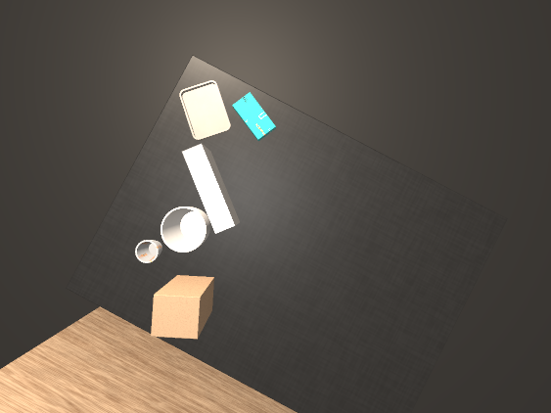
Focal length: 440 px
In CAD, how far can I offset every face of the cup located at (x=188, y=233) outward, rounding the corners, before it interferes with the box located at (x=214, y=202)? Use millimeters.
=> 9
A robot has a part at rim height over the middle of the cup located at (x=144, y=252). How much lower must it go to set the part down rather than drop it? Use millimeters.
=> 64
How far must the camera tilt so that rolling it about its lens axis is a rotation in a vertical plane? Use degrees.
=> 89
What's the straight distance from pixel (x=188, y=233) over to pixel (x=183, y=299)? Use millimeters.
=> 225
